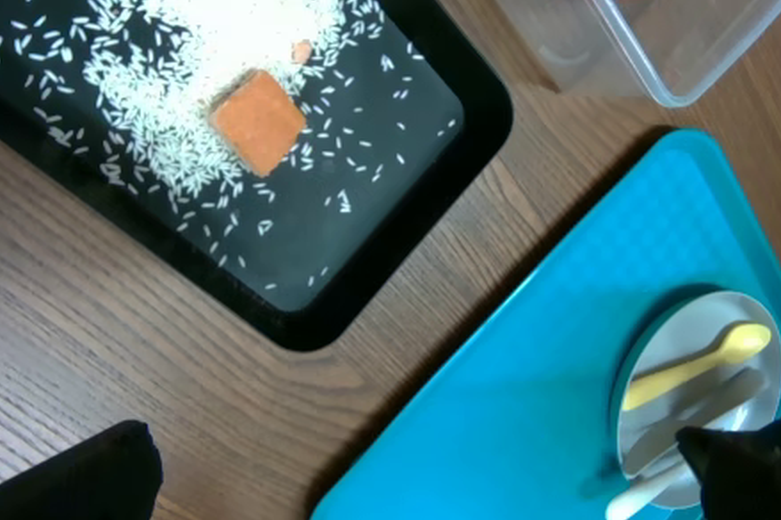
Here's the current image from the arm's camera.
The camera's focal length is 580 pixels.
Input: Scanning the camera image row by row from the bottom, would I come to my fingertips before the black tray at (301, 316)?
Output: Yes
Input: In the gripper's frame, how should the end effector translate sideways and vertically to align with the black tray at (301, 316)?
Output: 7.6 cm to the left and 11.1 cm down
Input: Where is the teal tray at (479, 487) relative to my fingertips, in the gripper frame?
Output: 3.4 cm to the right, 26.3 cm down and 22.5 cm forward
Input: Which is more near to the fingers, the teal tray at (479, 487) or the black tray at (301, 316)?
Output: The black tray
